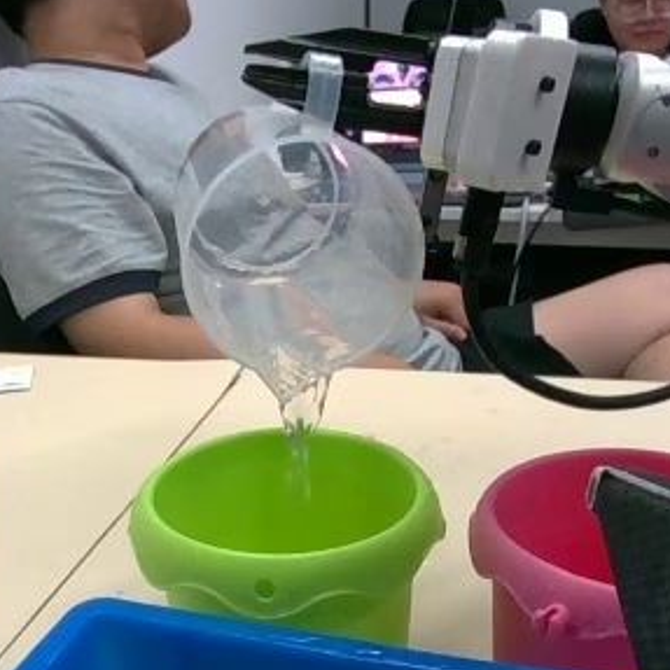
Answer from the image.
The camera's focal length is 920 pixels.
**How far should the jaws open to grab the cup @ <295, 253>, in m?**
The estimated width of the cup @ <295, 253> is 0.097 metres.

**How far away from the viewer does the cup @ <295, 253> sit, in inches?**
Measured from the camera, the cup @ <295, 253> is 13.8 inches away.

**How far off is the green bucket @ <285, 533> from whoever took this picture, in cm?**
From the viewpoint of this photo, the green bucket @ <285, 533> is 40.8 centimetres away.

